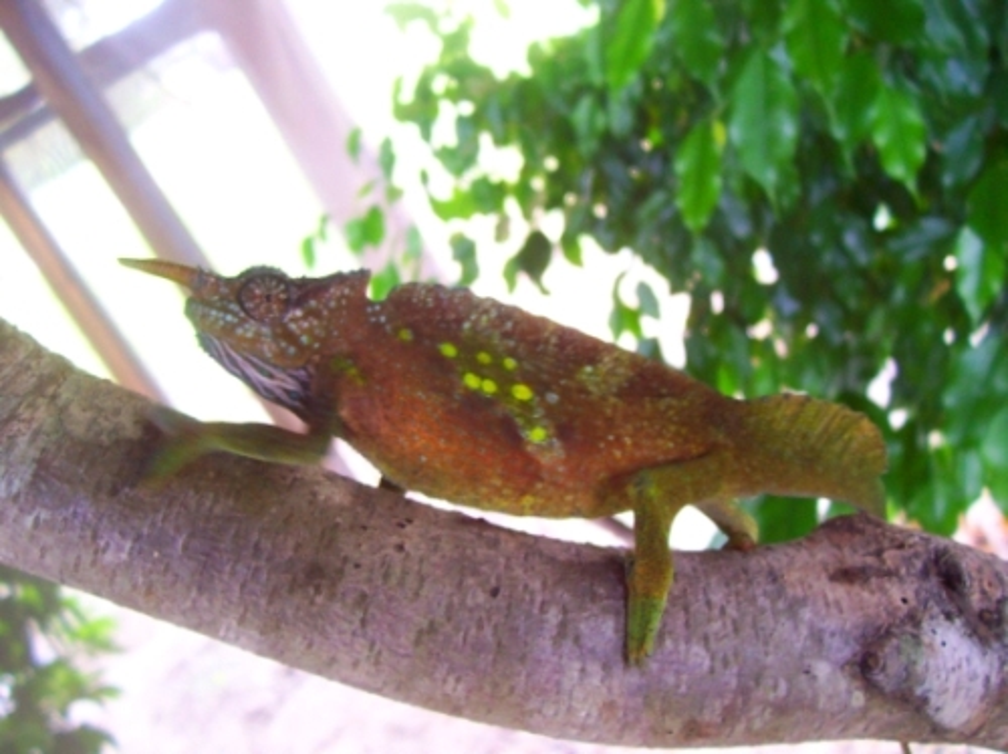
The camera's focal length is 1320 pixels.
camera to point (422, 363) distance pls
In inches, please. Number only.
19.7
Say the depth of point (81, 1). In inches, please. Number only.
20.1
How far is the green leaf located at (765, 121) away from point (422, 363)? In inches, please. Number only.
7.0
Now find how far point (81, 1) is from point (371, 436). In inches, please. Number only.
7.9
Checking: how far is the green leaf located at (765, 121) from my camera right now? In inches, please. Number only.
21.5
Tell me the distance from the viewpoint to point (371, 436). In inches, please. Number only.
19.8
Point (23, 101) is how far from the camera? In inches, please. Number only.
19.3
